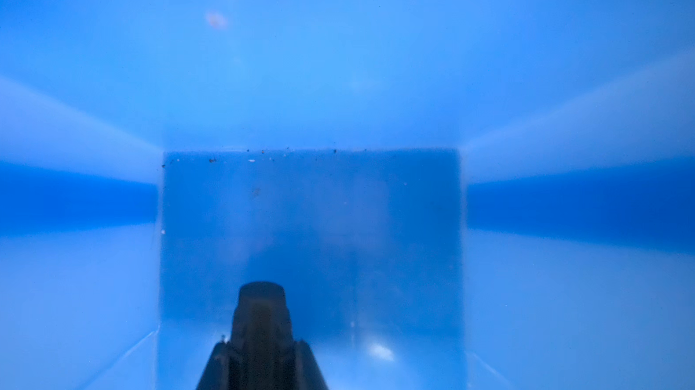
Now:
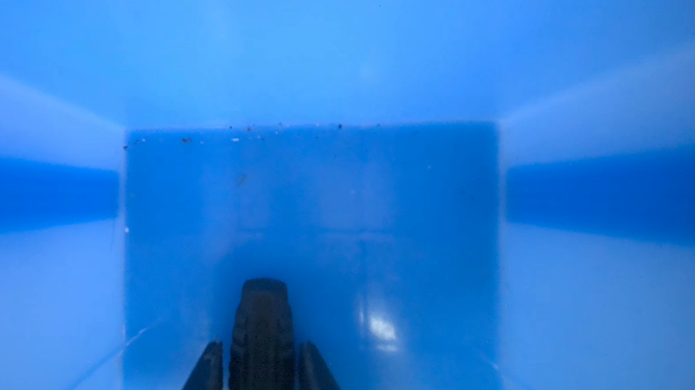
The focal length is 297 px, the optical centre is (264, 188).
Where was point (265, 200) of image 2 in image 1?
[274, 210]
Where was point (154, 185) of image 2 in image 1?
[184, 197]
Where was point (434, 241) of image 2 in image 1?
[411, 245]
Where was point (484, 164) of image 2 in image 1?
[450, 184]
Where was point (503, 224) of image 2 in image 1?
[465, 231]
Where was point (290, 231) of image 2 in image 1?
[294, 235]
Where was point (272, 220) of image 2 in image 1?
[280, 226]
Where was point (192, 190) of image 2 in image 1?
[215, 201]
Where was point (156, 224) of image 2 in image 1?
[185, 228]
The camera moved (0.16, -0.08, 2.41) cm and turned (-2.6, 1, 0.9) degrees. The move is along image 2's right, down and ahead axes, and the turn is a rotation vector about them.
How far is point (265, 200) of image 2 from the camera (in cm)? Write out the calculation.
In image 1: (274, 210)
Lens distortion: small
With the camera's turn undone = (274, 210) rotated by (2.6, -1, -0.9) degrees = (269, 196)
Disparity in x = 269 - 265 = 4 px, too small to triangulate
Depth: about 10.1 cm
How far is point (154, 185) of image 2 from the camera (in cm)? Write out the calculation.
In image 1: (184, 197)
Lens distortion: small
With the camera's turn undone = (184, 197) rotated by (2.6, -1, -0.9) degrees = (178, 185)
Disparity in x = 178 - 154 = 24 px
Pixels from centre = 178 - 264 = -86 px
Depth = (focal length * move right - pixels from centre * move ahead) / disparity = (297 * 0.16 - (-86) * 2.41) / 24 = (47.52 - (-207.26)) / 24 = 254.78 / 24 = 10.6 cm
